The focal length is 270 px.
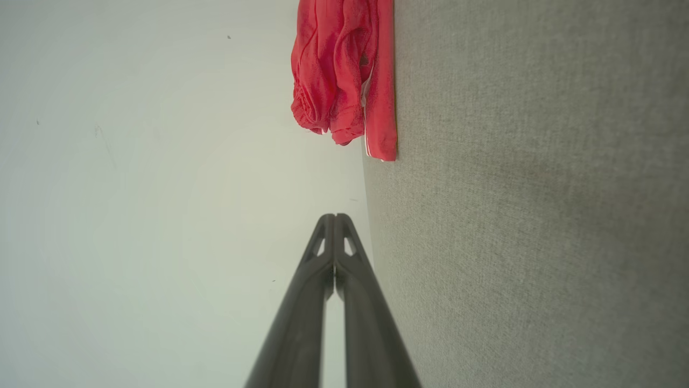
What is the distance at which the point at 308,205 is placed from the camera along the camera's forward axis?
59.6cm

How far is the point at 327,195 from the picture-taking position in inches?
23.73

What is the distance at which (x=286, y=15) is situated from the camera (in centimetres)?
47.1

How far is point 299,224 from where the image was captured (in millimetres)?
616
